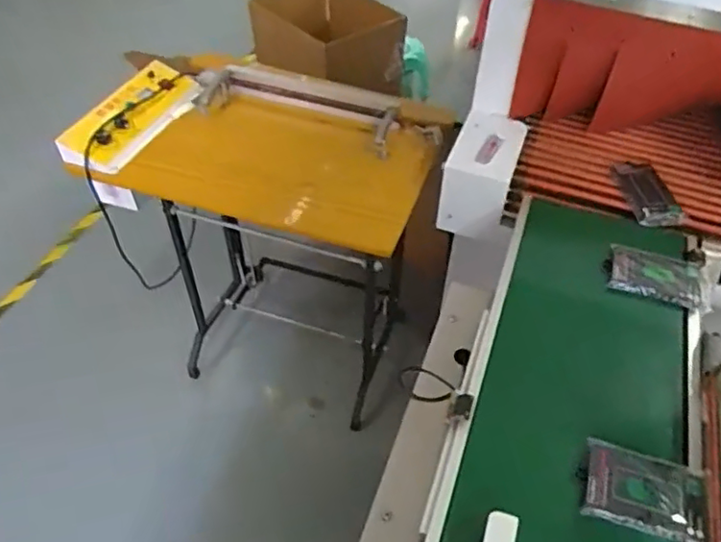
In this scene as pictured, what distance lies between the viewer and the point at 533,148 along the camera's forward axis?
112.4 centimetres

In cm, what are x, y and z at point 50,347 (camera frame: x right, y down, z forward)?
(-83.2, 20.3, 172.0)

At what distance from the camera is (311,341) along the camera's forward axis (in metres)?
1.69

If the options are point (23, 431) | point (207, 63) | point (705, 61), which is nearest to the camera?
point (705, 61)

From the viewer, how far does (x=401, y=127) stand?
4.214ft

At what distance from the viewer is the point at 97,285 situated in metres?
1.77

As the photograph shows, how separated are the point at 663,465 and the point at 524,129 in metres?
0.65

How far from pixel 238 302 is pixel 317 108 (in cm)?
64.5

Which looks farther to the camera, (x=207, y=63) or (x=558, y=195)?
(x=207, y=63)

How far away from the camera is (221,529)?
1540mm

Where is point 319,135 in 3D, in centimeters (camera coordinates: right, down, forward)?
(-8.6, -28.7, 127.9)

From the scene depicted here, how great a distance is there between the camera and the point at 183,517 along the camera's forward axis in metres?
1.57

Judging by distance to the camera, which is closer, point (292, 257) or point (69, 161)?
point (69, 161)

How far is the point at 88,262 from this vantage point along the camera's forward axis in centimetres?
178.4

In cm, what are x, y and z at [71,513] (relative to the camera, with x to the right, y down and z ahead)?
(-70.2, 59.0, 157.1)

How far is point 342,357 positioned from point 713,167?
3.310ft

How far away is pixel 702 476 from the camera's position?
2.281 feet

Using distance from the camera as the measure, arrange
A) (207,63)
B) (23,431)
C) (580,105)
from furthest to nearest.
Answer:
(23,431) > (207,63) > (580,105)

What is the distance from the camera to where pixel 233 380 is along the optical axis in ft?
5.57

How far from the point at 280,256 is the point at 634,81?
41.39 inches

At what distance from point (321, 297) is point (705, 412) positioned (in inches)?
43.42

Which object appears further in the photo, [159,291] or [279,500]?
[159,291]

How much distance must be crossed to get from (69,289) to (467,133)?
1244 millimetres
